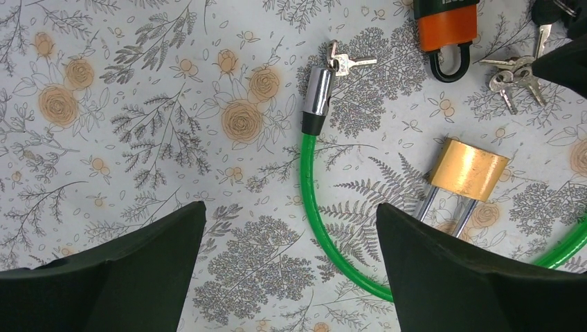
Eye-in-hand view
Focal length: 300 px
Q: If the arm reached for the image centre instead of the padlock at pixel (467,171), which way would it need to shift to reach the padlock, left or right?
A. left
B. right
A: B
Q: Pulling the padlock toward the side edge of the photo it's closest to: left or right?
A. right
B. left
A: A
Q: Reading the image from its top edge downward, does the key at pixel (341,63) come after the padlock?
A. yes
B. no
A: B
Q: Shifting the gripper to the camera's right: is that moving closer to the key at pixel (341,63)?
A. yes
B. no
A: A
